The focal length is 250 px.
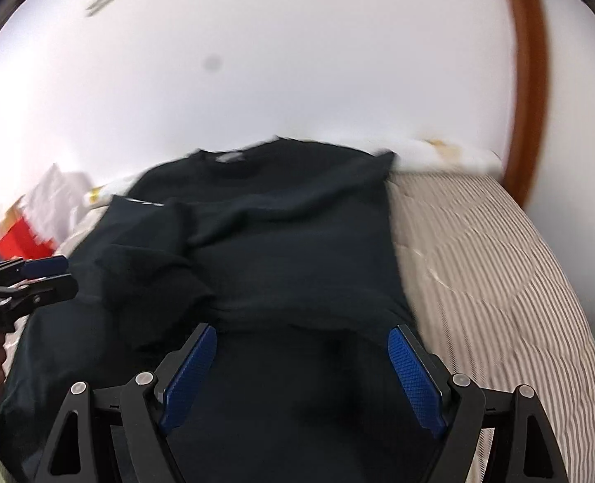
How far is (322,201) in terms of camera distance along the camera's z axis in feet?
0.862

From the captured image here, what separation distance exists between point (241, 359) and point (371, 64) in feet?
1.404

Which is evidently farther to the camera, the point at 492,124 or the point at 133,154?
the point at 133,154

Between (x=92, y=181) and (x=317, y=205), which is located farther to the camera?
(x=92, y=181)

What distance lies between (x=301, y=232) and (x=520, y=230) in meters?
0.280

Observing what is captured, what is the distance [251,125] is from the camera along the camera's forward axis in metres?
0.411

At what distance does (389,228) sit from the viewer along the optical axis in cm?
23.6

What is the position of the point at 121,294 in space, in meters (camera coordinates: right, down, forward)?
(-0.170, 0.047, 0.200)

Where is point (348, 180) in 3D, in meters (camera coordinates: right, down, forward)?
(0.057, -0.069, 0.277)

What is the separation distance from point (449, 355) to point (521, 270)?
0.143 metres

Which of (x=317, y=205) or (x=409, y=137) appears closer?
(x=317, y=205)

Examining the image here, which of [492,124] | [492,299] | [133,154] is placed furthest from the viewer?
[133,154]

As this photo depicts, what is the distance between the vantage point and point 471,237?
238mm

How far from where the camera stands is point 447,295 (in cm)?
18.9

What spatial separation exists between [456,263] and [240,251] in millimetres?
215

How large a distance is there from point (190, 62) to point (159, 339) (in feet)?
1.422

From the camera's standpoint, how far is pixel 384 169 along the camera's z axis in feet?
0.955

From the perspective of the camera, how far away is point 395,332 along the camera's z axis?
0.333 feet

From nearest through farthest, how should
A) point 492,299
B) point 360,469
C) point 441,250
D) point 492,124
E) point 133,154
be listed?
point 360,469 → point 492,299 → point 441,250 → point 492,124 → point 133,154

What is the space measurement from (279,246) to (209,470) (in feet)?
0.645

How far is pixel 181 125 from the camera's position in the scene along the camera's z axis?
1.365 ft

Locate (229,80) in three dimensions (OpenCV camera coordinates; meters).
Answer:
(-0.117, -0.275, 0.361)

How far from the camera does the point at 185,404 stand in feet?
0.220
